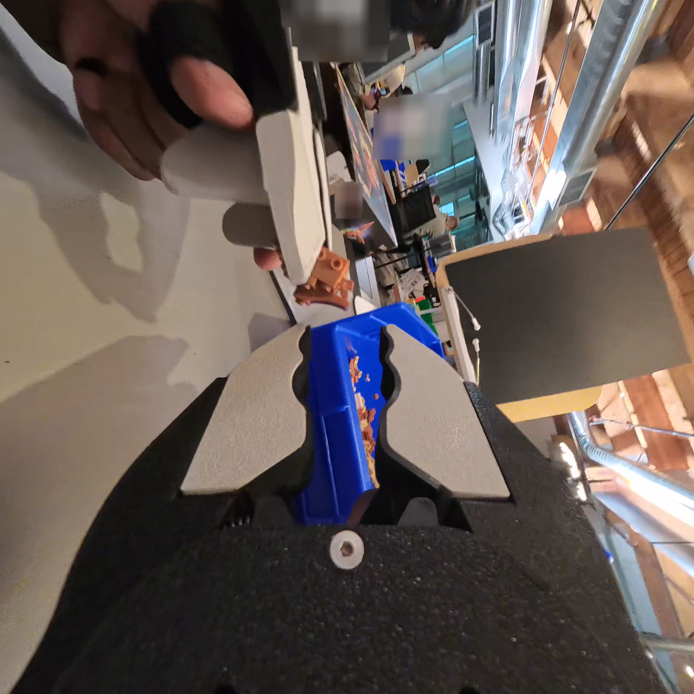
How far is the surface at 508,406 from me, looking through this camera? Seen from the camera, the surface at 508,406 lies at a depth of 21.2 inches.
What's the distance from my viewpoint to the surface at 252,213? The surface at 252,213 sits 6.1 inches from the camera.
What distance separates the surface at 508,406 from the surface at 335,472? The distance separating the surface at 508,406 and the surface at 335,472 is roughly 17.8 inches.
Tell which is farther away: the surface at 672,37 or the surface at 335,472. Of the surface at 672,37 and the surface at 335,472, the more distant from the viewpoint is the surface at 672,37.
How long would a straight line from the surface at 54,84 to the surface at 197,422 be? The surface at 54,84 and the surface at 197,422 sit about 8.1 inches from each other.
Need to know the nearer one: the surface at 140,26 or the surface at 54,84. Of the surface at 140,26 and the surface at 54,84, nearest the camera position is the surface at 140,26.
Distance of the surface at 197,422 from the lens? In this image, the depth of the surface at 197,422 is roughly 3.1 inches.
